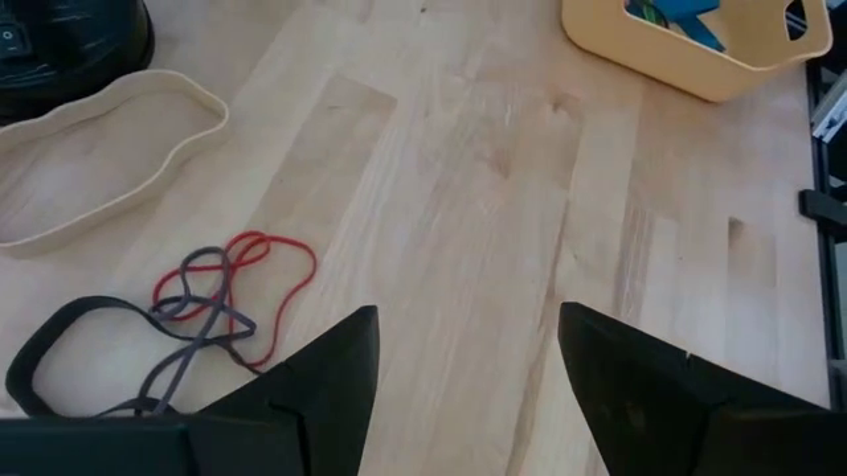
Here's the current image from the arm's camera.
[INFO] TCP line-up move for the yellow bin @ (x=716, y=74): 23.1 cm right, then 6.6 cm up.
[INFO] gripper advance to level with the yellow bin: 28.6 cm.
